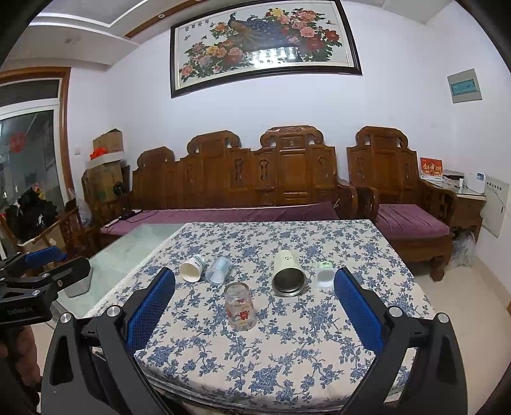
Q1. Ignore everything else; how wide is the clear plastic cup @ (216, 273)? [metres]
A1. 0.057

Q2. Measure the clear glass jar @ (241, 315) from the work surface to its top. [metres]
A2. 0.100

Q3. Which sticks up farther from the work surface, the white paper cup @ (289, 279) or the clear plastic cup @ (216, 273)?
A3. white paper cup

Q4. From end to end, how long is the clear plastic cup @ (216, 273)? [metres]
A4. 0.093

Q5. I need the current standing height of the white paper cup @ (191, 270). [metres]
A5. 0.064

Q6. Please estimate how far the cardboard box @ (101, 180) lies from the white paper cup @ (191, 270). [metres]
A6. 1.866

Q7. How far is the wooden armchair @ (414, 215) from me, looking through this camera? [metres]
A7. 1.046

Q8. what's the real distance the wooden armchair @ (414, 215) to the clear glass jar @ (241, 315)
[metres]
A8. 1.351

